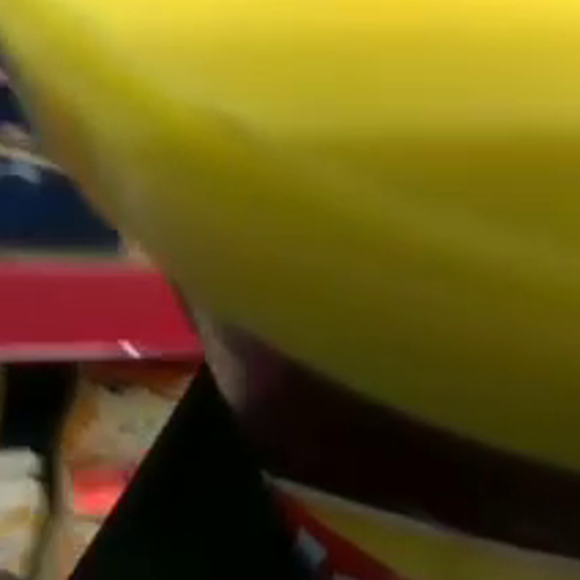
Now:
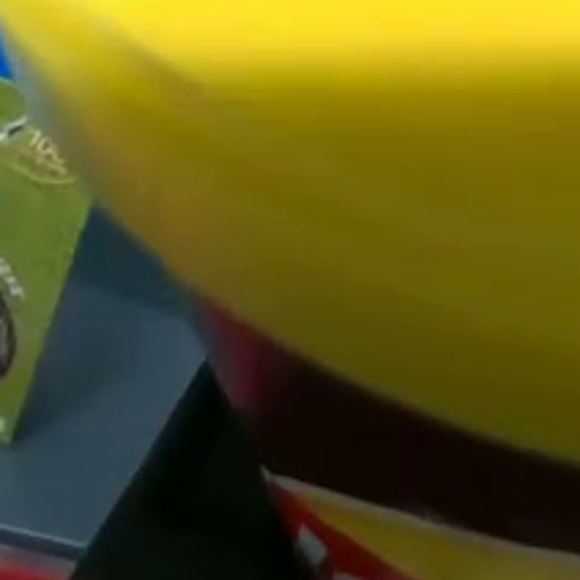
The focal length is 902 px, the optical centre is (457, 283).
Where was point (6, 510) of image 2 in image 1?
out of view
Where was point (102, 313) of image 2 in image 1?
out of view
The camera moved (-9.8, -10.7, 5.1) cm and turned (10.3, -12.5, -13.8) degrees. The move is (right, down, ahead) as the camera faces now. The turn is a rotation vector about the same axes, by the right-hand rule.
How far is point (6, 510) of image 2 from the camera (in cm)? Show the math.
Same point in image 1: out of view, so can't triangulate
Depth ≈ 26.2 cm
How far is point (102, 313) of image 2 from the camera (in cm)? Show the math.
Same point in image 1: out of view, so can't triangulate
Depth ≈ 33.9 cm
